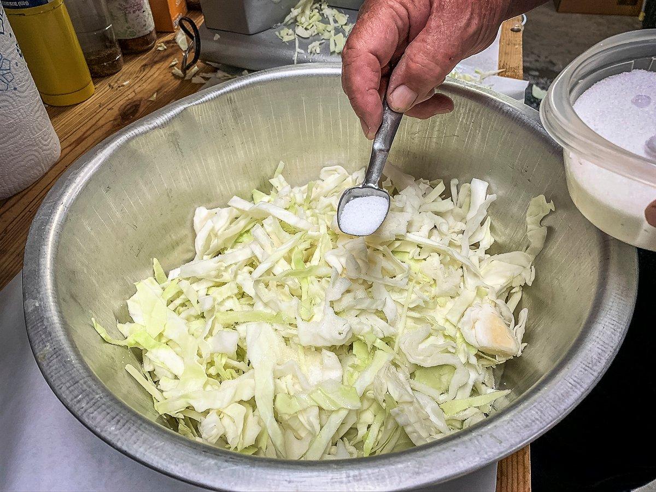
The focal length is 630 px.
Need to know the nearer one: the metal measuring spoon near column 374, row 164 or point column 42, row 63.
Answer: The metal measuring spoon near column 374, row 164
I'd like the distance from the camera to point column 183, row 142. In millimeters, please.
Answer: Approx. 417 mm
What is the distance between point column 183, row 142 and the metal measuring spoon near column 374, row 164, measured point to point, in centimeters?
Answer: Approx. 12.9 cm
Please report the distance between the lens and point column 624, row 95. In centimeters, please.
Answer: Approx. 32.9 cm
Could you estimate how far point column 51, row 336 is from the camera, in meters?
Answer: Approx. 0.306 m
